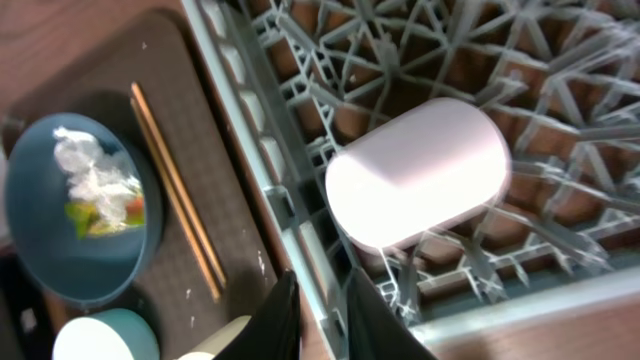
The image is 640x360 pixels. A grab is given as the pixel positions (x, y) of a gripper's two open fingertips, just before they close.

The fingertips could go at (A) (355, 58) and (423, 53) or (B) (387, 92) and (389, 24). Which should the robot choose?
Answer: A

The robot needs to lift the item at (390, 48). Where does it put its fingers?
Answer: [[367, 60], [411, 54]]

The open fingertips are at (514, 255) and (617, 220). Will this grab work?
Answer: Yes

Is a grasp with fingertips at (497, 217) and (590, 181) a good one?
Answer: No

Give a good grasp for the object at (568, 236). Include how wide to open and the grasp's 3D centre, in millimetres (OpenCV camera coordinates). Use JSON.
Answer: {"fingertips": [[533, 251], [593, 226]], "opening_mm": 42, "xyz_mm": [180, 45, 236]}

